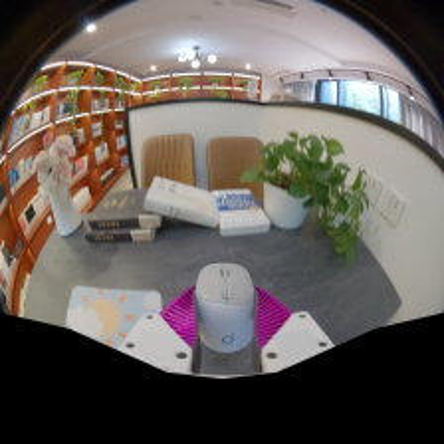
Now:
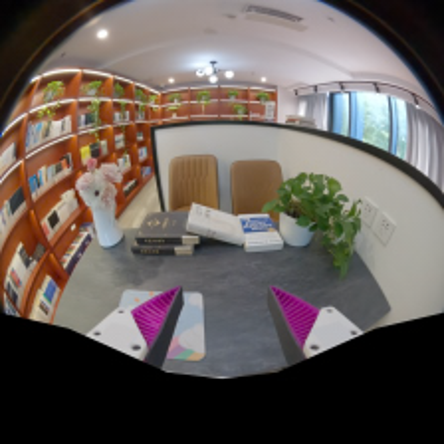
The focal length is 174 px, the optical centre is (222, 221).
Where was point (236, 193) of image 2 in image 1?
[214, 172]
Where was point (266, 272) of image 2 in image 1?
[249, 262]
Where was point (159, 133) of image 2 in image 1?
[133, 114]
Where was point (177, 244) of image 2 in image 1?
[134, 227]
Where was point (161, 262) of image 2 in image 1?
[116, 251]
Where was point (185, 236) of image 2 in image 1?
[142, 217]
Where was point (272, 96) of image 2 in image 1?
[256, 83]
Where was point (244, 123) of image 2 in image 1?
[224, 101]
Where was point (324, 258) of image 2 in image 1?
[322, 243]
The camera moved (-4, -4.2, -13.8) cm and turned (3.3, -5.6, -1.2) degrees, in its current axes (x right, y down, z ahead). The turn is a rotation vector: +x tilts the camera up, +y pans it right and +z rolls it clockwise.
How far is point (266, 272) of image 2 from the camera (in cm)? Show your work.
Match in image 1: (249, 262)
Lens distortion: small
Without the rotation = (249, 262) rotated by (-3.3, 5.6, 1.2) degrees = (266, 274)
Disparity in y = 274 - 272 = 2 px, too small to triangulate
Depth by eye ~ 52.4 cm
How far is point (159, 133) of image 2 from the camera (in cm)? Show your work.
Match in image 1: (133, 114)
Lens distortion: too large to triangulate
Depth by eye ~ 131.6 cm
